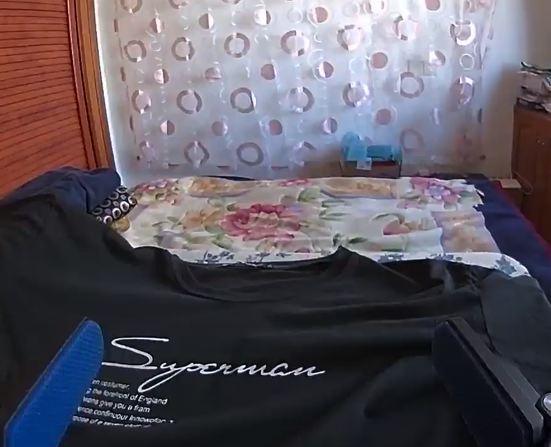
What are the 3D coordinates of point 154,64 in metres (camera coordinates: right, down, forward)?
(-0.683, -0.894, 2.026)

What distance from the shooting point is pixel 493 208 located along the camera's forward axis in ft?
3.763

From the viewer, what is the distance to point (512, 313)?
1.046ft

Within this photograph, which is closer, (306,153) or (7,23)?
(7,23)

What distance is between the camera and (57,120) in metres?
1.115

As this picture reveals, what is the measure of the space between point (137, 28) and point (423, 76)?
1.590 metres

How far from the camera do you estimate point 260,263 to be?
18.24 inches

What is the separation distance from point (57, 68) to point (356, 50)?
4.634ft

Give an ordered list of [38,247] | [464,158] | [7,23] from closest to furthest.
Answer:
[38,247] < [7,23] < [464,158]

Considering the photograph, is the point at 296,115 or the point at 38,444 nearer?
the point at 38,444

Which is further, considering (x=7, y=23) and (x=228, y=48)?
(x=228, y=48)

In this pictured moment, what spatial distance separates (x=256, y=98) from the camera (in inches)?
79.98

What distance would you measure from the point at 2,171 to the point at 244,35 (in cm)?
144.2

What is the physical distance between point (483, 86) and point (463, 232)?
3.985 ft

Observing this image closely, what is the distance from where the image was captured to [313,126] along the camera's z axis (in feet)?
6.714

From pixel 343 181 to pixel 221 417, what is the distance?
4.123ft

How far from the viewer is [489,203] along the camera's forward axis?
119.3 cm

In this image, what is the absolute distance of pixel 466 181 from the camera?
4.556 ft

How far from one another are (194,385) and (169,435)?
0.177ft

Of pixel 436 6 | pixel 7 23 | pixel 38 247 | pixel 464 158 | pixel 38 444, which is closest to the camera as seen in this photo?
pixel 38 444

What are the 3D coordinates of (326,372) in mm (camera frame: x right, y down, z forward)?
(40, 116, 291)

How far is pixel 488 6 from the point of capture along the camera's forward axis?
1600mm

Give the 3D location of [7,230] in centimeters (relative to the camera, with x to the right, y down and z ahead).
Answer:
(-27.9, 0.9, 34.3)
